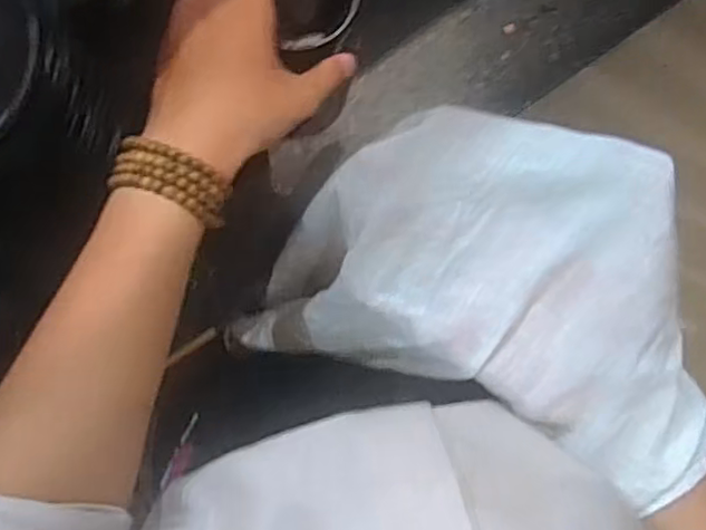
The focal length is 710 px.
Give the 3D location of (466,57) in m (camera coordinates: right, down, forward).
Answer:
(0.092, -0.168, 0.558)

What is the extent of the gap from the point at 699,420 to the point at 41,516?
0.325 meters

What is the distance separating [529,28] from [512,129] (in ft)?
0.795

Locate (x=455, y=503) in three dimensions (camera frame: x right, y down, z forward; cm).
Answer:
(4.7, 10.7, 32.9)

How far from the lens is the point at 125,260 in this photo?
35.4 centimetres

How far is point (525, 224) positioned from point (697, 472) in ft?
0.512

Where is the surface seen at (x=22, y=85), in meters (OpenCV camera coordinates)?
(-0.161, -0.089, 0.340)

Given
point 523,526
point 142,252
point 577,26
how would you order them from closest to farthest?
point 523,526 → point 142,252 → point 577,26

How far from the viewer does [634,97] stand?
63.13 inches

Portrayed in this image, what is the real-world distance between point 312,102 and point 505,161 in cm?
12.6

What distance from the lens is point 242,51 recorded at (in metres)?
0.389

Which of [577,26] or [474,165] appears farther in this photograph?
[577,26]

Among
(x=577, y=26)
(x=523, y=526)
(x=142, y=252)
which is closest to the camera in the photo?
(x=523, y=526)

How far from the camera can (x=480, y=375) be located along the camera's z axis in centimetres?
39.0

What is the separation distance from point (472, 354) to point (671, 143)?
146.7 centimetres

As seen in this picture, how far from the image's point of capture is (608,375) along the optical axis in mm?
370

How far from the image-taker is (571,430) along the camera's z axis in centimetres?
39.3

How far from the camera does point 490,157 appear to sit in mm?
365

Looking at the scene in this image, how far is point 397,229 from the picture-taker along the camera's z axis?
379 millimetres

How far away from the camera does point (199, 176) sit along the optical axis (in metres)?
0.372

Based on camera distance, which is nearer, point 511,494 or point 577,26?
point 511,494

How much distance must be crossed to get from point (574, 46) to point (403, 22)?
0.146 metres
